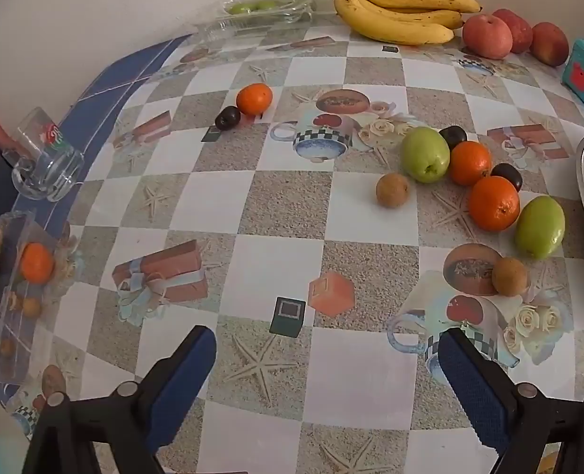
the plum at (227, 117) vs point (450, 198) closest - Point (450, 198).
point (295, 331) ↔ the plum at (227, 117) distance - 206 mm.
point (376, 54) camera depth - 298 mm.
